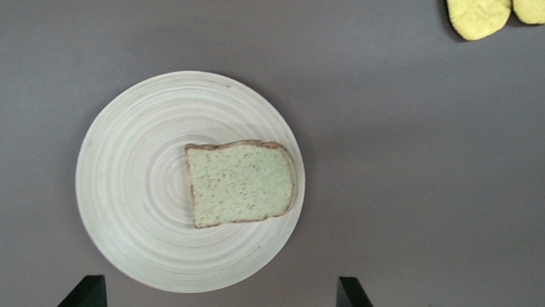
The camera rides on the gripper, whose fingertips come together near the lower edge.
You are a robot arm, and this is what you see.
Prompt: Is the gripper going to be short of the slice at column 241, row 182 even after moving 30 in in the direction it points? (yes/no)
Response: No.

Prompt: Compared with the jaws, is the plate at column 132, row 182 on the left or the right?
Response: Left.

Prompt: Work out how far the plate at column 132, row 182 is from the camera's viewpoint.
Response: 20.6 in.

